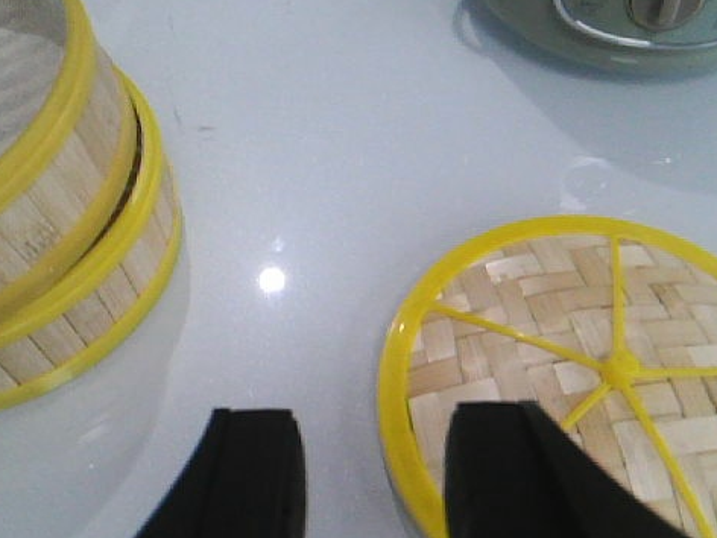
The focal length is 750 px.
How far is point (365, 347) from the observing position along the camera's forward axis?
0.401 m

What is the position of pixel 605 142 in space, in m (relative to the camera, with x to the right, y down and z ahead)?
(0.159, -0.082, 0.481)

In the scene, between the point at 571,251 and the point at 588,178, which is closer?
the point at 571,251

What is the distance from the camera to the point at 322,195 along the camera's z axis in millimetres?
456

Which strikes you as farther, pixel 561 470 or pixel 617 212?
pixel 617 212

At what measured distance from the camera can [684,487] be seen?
33.0 centimetres

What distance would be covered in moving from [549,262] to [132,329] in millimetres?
225

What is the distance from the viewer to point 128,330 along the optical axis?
39.6 centimetres

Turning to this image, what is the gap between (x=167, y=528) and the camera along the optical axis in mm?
84

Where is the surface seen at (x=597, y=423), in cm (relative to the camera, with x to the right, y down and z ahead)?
(10.8, 7.0, 34.0)

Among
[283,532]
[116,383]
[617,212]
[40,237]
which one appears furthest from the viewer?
[617,212]

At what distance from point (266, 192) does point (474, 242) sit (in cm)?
13.2

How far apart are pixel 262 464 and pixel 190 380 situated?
1.006ft

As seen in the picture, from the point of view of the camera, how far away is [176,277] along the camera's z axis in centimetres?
42.4

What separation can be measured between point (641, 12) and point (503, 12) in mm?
98

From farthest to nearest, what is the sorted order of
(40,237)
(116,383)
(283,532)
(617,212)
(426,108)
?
1. (426,108)
2. (617,212)
3. (116,383)
4. (40,237)
5. (283,532)

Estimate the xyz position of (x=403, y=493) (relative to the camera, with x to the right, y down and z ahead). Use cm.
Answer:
(2.0, 10.2, 34.3)

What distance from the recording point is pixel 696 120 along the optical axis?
0.492 m

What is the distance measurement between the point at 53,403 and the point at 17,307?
72mm

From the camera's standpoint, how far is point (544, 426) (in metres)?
0.103

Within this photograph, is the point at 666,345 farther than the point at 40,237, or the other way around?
the point at 666,345

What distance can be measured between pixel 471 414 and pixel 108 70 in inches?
12.35

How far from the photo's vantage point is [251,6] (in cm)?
54.8
